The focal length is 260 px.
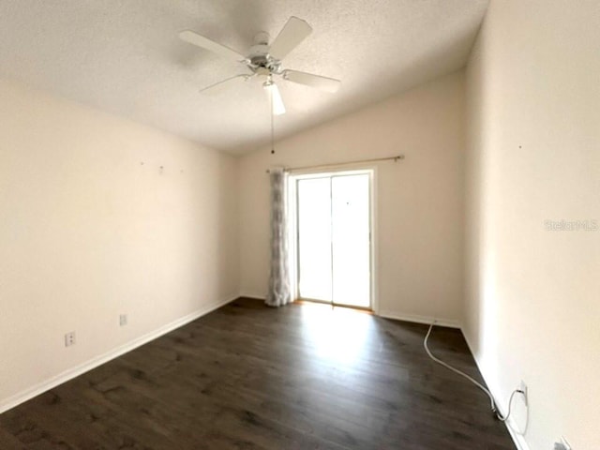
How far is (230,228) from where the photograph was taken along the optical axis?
14.0ft

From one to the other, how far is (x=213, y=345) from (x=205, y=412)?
3.31 ft

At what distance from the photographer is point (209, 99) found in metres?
2.61

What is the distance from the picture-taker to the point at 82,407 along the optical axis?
6.25 ft

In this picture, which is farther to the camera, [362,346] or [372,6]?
[362,346]

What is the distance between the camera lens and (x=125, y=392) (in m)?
2.06

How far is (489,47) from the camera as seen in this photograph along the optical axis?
2.05 meters

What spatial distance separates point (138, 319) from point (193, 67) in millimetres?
2625

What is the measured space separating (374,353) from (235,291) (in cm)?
262

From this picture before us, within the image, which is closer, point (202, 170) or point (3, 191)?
point (3, 191)

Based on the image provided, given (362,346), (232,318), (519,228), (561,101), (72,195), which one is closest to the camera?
(561,101)

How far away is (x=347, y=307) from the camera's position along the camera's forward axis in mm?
3871

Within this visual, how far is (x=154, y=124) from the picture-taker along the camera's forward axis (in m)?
2.94

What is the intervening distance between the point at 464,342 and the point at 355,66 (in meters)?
3.05

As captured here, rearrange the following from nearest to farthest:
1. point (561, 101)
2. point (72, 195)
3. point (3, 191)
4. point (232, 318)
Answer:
1. point (561, 101)
2. point (3, 191)
3. point (72, 195)
4. point (232, 318)

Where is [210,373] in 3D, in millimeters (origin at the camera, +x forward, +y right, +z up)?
(2305, -805, -1336)

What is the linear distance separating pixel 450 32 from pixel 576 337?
2.46 metres

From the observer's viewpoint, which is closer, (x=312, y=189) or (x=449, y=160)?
(x=449, y=160)

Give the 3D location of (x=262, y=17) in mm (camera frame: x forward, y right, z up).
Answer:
(1717, -254, 1391)

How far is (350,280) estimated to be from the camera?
393 centimetres

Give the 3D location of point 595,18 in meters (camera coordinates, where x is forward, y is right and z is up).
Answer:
(0.91, 1.05, 0.73)

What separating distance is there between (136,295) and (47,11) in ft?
8.07

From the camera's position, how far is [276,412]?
1828 millimetres
